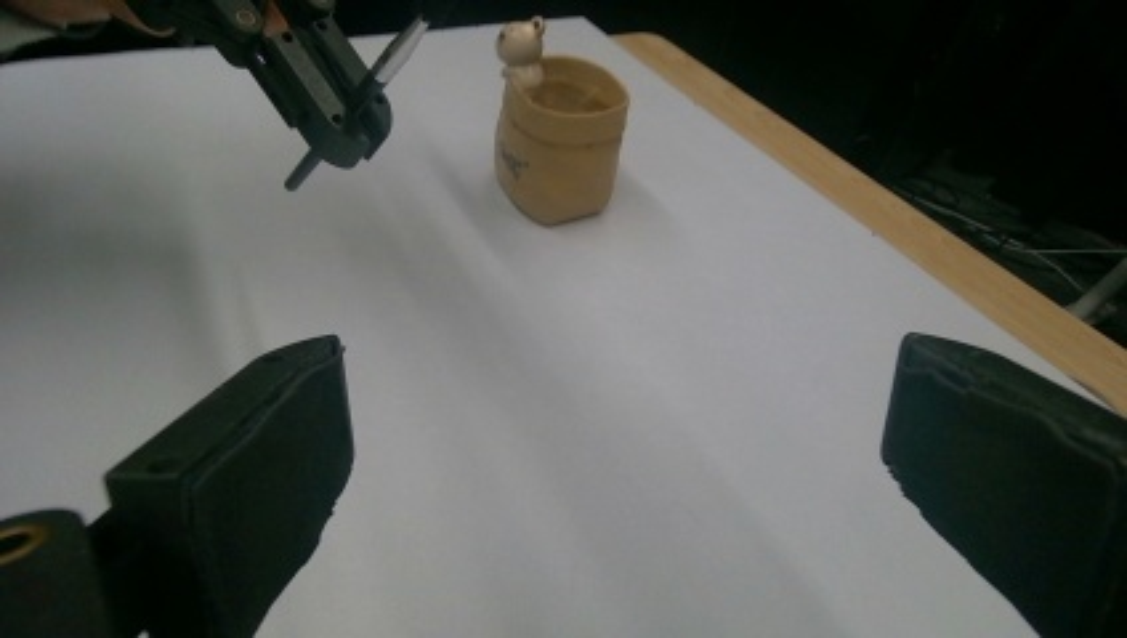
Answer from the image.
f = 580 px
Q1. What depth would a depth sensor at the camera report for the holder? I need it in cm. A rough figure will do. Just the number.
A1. 32

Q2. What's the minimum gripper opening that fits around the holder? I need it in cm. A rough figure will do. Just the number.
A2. 8

